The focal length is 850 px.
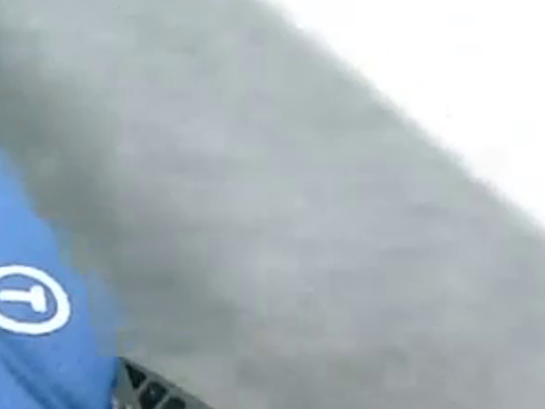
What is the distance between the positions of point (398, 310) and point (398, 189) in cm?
5.6

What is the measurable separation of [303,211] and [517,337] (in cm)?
10.6

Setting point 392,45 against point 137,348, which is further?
point 392,45

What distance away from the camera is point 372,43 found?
1.301 feet

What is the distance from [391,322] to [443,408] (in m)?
0.04

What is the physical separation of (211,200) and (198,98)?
0.156 feet

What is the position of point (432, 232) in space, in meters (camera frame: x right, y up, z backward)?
(0.068, -0.012, -0.385)

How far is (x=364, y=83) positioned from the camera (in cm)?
40.2

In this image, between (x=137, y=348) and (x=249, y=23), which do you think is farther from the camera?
(x=249, y=23)

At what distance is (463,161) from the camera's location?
1.332ft

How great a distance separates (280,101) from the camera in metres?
0.38

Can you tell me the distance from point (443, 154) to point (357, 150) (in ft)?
0.14

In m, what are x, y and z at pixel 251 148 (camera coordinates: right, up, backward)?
(-0.009, 0.024, -0.366)

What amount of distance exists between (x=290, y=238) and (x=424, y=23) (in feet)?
0.35

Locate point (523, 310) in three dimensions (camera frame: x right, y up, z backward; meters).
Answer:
(0.107, -0.046, -0.388)

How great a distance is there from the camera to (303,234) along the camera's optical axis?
0.36m

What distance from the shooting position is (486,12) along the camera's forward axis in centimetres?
36.1

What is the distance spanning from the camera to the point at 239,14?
390 millimetres

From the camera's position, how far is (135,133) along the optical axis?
34.8 cm

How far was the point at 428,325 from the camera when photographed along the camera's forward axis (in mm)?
367
